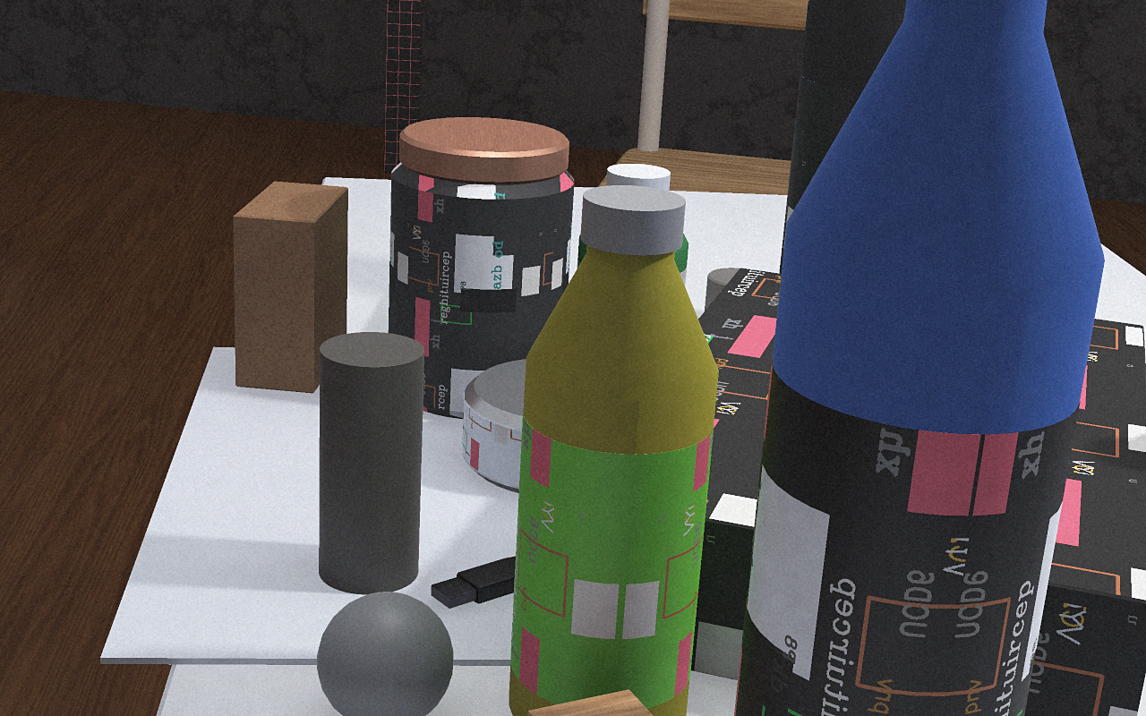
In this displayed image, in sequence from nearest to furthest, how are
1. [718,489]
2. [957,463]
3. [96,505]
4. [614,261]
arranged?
[957,463]
[614,261]
[718,489]
[96,505]

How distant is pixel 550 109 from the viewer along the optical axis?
13.834ft

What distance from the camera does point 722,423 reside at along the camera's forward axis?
1.987ft

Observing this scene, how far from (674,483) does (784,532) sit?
77mm

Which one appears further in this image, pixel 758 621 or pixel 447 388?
pixel 447 388

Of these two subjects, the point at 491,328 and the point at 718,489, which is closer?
the point at 718,489

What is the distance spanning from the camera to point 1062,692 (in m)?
0.507

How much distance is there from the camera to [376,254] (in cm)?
100.0

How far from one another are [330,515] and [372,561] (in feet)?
0.073

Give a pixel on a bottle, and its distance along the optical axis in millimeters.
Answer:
(614,469), 464 millimeters

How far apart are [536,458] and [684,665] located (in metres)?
0.085

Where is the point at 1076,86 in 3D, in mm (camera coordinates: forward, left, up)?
(3944, -1240, 669)

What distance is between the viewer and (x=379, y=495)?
57.1 centimetres

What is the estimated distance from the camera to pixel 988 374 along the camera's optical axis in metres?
0.363

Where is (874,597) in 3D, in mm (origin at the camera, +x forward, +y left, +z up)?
(384, -72, -57)

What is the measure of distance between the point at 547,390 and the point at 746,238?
639mm

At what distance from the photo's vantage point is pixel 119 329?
2695 mm

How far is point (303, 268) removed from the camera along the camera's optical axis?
745 mm

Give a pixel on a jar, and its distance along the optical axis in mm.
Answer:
[476,245], 712 mm
